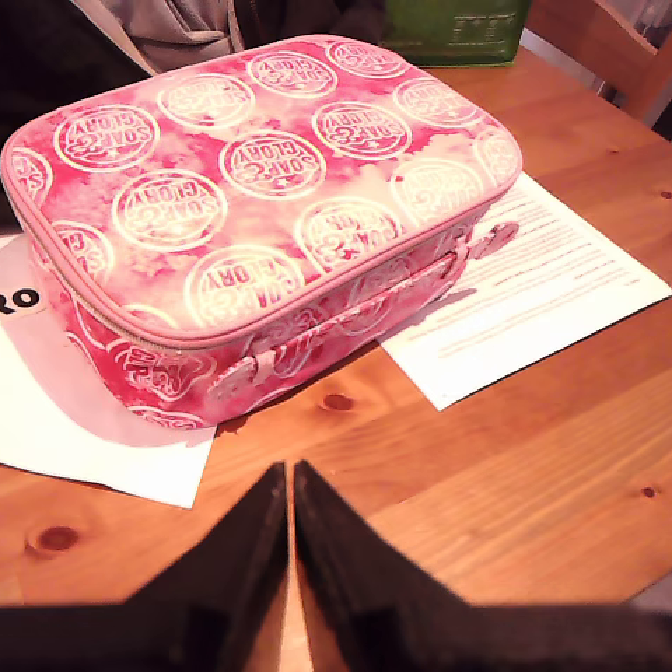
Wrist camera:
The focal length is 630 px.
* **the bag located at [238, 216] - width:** 0.249 m
